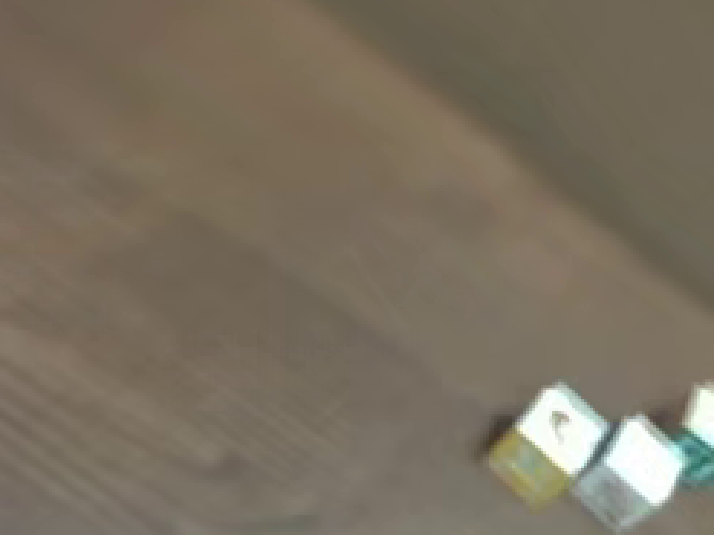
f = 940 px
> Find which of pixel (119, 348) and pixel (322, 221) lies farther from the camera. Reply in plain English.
Pixel (322, 221) is further away.
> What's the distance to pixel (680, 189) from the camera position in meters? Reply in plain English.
Somewhere near 0.503 meters.
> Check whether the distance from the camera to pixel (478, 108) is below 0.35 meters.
no
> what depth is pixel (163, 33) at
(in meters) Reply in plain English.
0.465 meters or so.
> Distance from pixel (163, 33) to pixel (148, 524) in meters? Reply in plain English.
It comes to 0.243 meters.
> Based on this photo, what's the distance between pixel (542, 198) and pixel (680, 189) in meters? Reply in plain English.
roughly 0.078 meters
